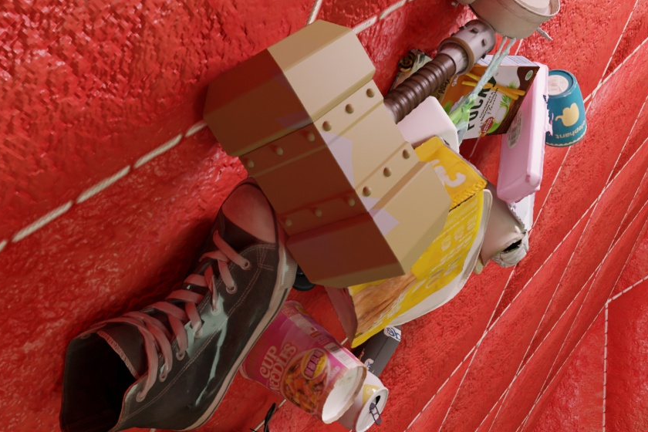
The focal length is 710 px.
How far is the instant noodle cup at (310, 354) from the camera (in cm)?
75.0
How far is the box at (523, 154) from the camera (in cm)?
96.5
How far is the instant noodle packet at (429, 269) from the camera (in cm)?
73.0
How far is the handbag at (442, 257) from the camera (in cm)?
86.2
